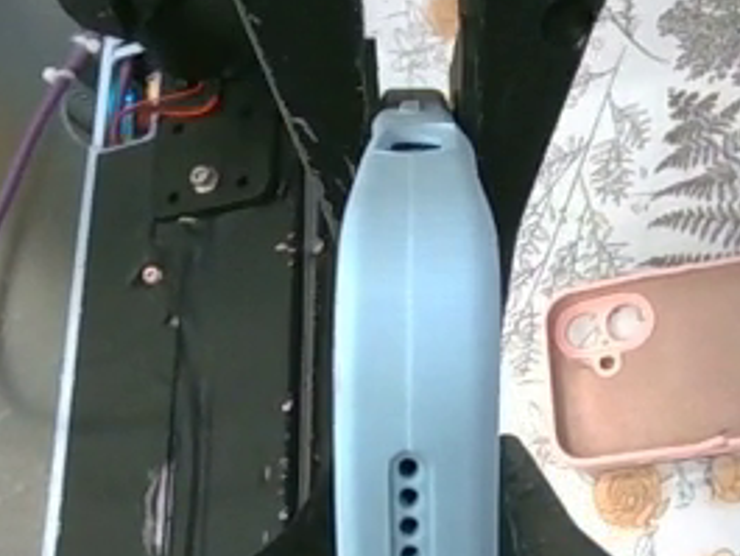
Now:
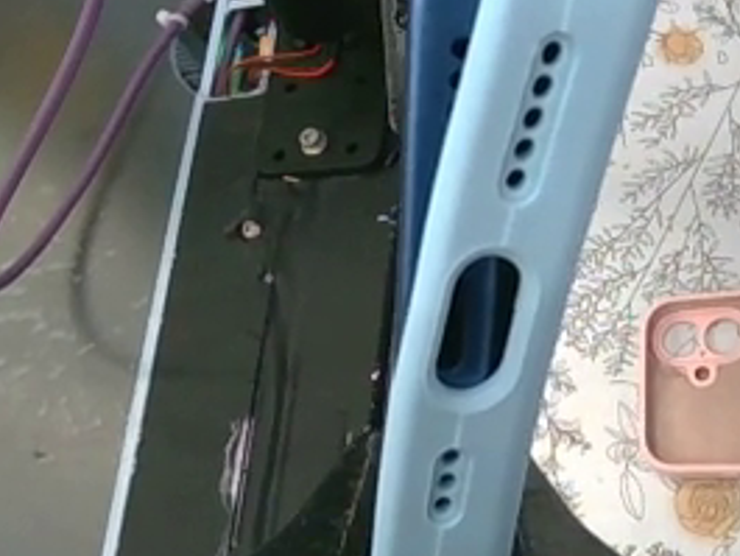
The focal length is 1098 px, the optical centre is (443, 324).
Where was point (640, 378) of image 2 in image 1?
[546, 375]
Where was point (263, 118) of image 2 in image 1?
[154, 163]
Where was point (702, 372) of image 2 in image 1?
[607, 362]
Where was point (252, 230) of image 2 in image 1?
[154, 275]
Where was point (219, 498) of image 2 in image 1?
[144, 550]
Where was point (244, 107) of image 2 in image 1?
[135, 154]
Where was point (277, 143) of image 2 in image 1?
[170, 186]
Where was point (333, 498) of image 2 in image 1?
on the gripper
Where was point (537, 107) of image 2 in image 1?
moved
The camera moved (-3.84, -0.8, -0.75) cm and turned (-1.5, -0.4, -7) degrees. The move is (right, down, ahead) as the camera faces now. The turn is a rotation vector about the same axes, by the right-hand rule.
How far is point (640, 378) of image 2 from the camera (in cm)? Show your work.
Same point in image 1: (546, 375)
Lens distortion: small
Corrected for the turn = (546, 375) rotated by (1.5, 0.4, 7) degrees = (548, 359)
Disparity in x = 548 - 640 = -92 px
Pixels from centre = 548 - 443 = 105 px
Depth = (focal length * move right - pixels from centre * move ahead) / disparity = (1098 * (-3.84) - 105 * (-0.75)) / (-92) = (-4216.32 - (-78.75)) / (-92) = -4137.57 / (-92) = 45.0 cm
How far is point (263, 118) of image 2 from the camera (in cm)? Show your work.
Same point in image 1: (154, 163)
Lens distortion: small
Corrected for the turn = (154, 163) rotated by (1.5, 0.4, 7) degrees = (184, 100)
Disparity in x = 184 - 263 = -79 px
Pixels from centre = 184 - 443 = -259 px
Depth = (focal length * move right - pixels from centre * move ahead) / disparity = (1098 * (-3.84) - (-259) * (-0.75)) / (-79) = (-4216.32 - 194.25) / (-79) = -4410.57 / (-79) = 55.8 cm
